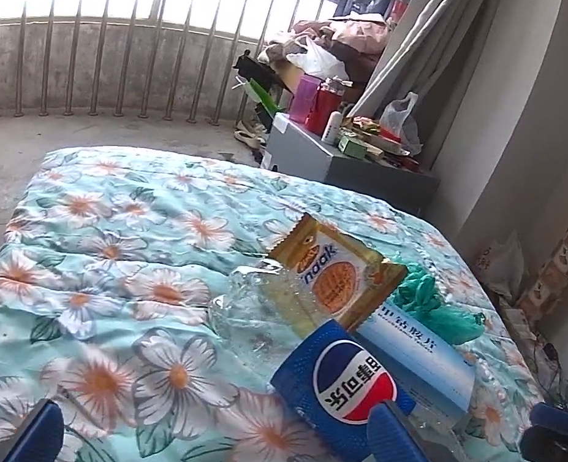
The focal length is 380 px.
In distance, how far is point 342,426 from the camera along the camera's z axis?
0.197 meters

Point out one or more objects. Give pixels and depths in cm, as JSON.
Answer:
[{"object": "floral quilt", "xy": [113, 380], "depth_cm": 19.8}, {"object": "grey cabinet", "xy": [346, 165], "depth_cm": 108.5}, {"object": "gold biscuit wrapper", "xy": [334, 276], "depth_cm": 28.7}, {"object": "Pepsi label", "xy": [346, 386], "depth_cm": 20.4}]

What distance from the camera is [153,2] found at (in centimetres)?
170.9

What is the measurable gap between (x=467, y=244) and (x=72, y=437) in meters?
1.567

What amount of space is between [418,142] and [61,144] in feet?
5.107

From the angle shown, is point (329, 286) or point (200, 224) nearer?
point (329, 286)

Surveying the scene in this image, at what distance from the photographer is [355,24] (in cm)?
155.6

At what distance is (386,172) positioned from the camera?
1.170 m

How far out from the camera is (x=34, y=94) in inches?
66.52

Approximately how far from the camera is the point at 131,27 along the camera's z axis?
5.692 ft

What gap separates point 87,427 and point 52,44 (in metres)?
2.132

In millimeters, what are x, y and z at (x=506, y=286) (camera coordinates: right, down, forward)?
(1010, 190, 1471)

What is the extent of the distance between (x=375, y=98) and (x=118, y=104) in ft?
4.675

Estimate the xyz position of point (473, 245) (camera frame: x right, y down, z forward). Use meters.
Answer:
(0.809, 0.024, 1.462)

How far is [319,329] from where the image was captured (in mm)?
225

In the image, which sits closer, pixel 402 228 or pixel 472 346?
pixel 472 346

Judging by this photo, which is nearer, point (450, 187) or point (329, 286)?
point (329, 286)

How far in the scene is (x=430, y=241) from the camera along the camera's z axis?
1.916 feet
